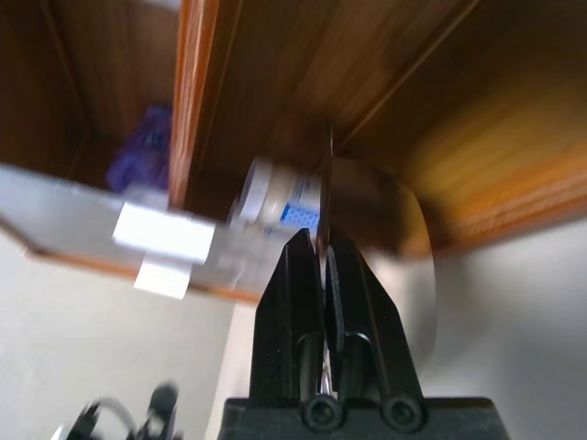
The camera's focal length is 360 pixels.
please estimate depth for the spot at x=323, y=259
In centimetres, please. 9.1 centimetres
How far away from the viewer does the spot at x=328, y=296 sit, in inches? 3.1 inches
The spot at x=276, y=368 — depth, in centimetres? 6.5 centimetres
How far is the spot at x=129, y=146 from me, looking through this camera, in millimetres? 402 millimetres
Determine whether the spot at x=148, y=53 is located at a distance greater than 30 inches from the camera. Nope
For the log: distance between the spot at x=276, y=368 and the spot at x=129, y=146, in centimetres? 39.6 centimetres
